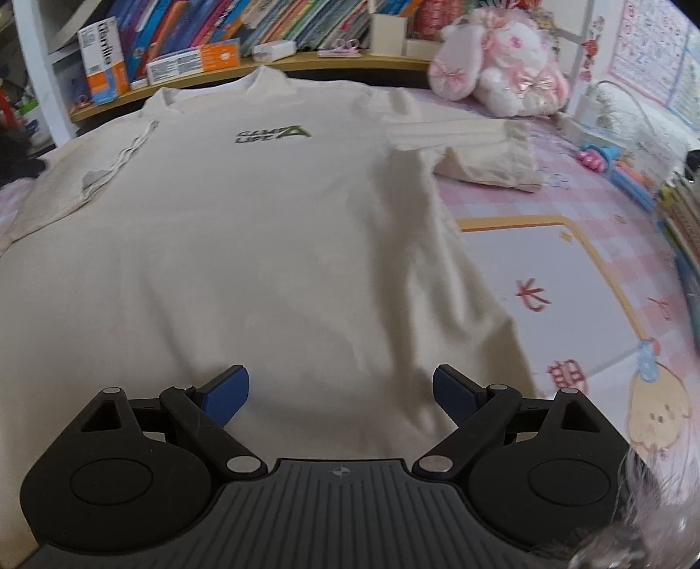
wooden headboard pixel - No wooden headboard visible.
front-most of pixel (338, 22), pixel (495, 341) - Pixel (495, 341).
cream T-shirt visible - Yes.
